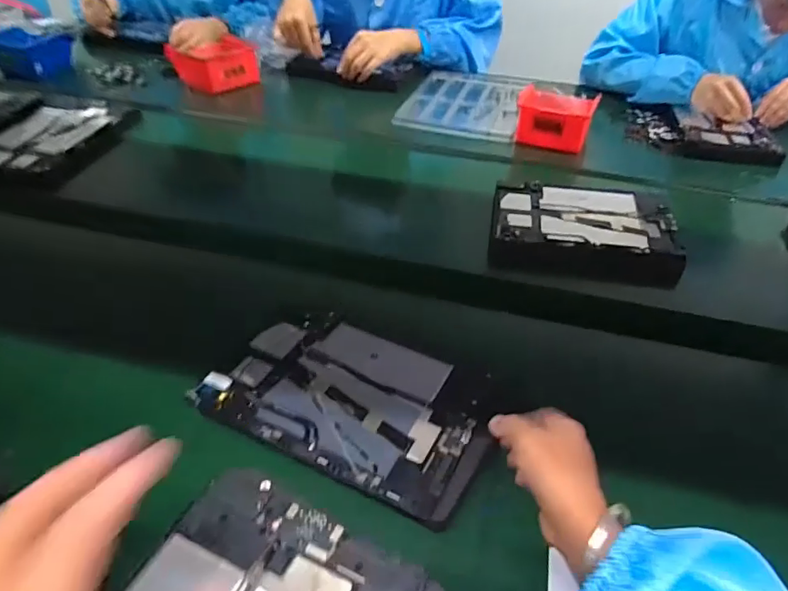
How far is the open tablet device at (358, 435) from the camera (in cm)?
45.6
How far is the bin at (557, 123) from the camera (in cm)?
85.8
